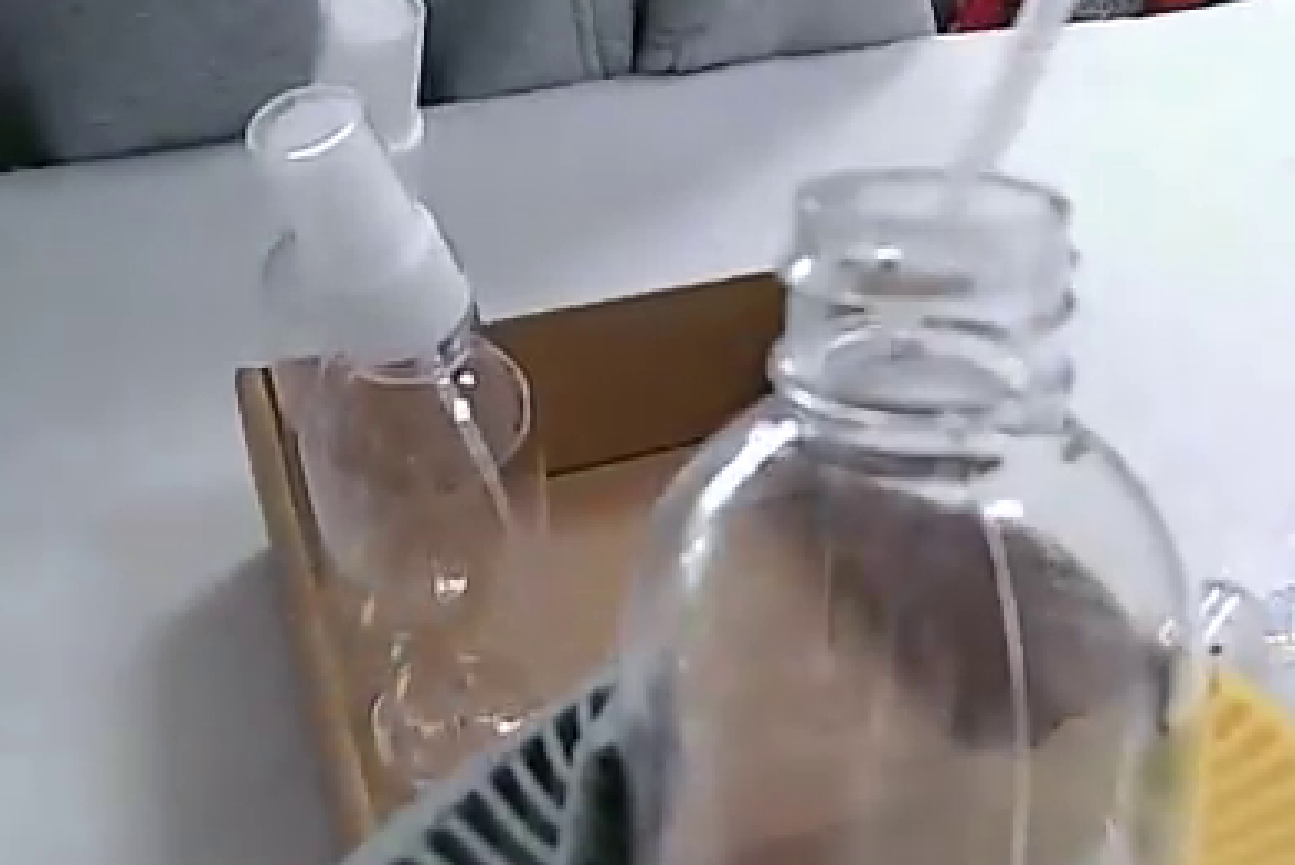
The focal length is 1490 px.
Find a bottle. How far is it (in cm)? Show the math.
Location: (415, 415)
Opposite edges: (301, 452), (529, 397)
Apparent size = sqrt((529 - 301)**2 + (452 - 397)**2) = 235 px
Real size ~ 4.2 cm
Distance from the camera = focal length * real size / apparent size = 1490 * 4.2 / 235 = 26.6 cm
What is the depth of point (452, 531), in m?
0.285
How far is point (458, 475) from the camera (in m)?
0.274
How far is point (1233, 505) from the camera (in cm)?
40.5
